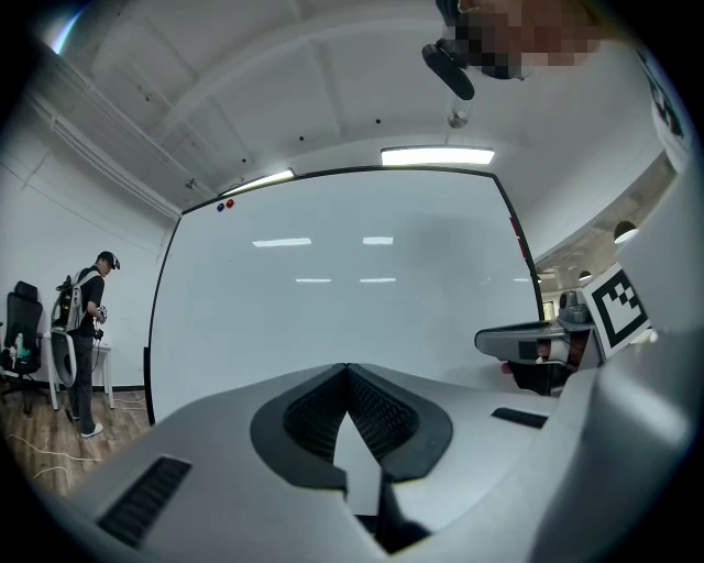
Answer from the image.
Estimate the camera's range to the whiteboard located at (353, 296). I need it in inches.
12.5 inches.
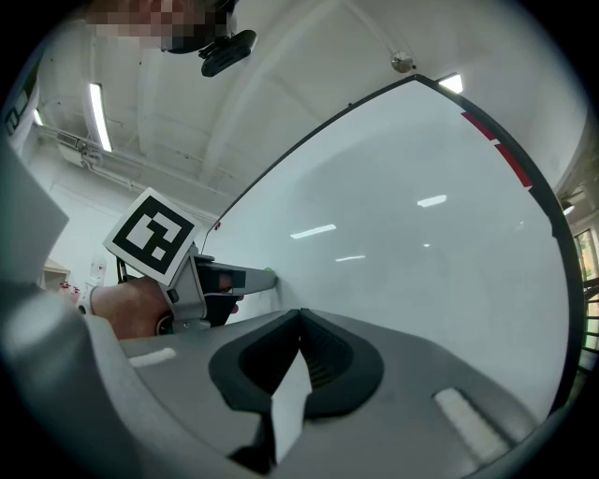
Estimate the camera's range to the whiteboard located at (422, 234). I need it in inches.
4.4 inches.
